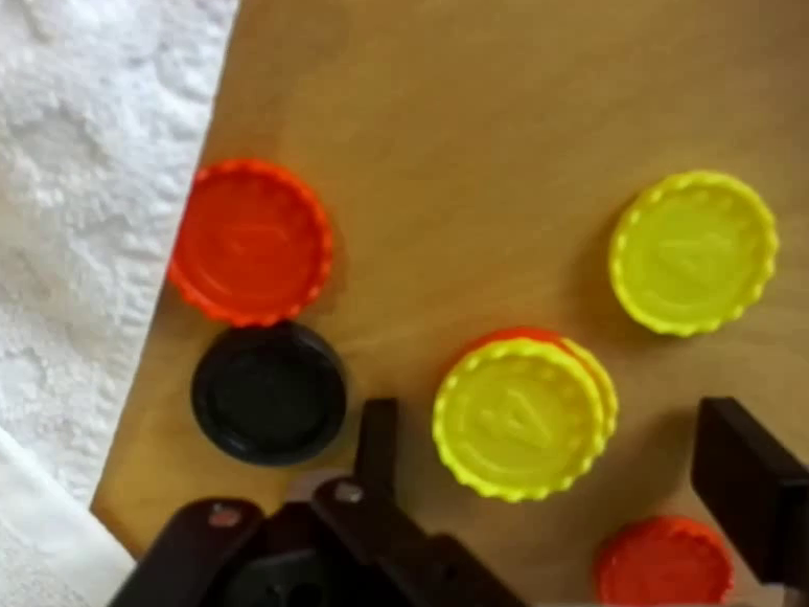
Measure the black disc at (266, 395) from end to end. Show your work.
Actual size ≈ 3.1 cm
Edges: (193, 404), (344, 387)
Size in pixels = √((344 − 193)² + (404 − 387)²) = 152 px
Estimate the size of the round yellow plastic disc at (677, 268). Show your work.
Actual size ≈ 3.1 cm
Edges: (631, 315), (754, 192)
Size in pixels = √((754 − 631)² + (315 − 192)²) = 174 px
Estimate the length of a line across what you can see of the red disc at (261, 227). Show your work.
Actual size ≈ 3.2 cm
Edges: (231, 324), (280, 167)
Size in pixels = √((280 − 231)² + (324 − 167)²) = 164 px
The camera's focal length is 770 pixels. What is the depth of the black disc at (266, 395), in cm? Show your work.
Depth = focal length × actual size ÷ size in pixels = 770 × 3.1 ÷ 152 = 15.7 cm
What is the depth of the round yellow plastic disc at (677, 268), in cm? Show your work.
Depth = focal length × actual size ÷ size in pixels = 770 × 3.1 ÷ 174 = 13.7 cm
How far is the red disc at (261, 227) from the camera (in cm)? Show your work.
Depth = focal length × actual size ÷ size in pixels = 770 × 3.2 ÷ 164 = 15.0 cm
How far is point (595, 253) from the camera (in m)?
0.151
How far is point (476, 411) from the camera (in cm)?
15.0
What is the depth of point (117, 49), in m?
0.113
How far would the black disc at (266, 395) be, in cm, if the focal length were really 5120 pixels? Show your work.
Depth = focal length × actual size ÷ size in pixels = 5120 × 3.1 ÷ 152 = 104.4 cm
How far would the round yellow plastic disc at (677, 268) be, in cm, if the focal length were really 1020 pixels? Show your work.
Depth = focal length × actual size ÷ size in pixels = 1020 × 3.1 ÷ 174 = 18.2 cm
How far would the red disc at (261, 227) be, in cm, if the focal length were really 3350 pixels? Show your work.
Depth = focal length × actual size ÷ size in pixels = 3350 × 3.2 ÷ 164 = 65.4 cm
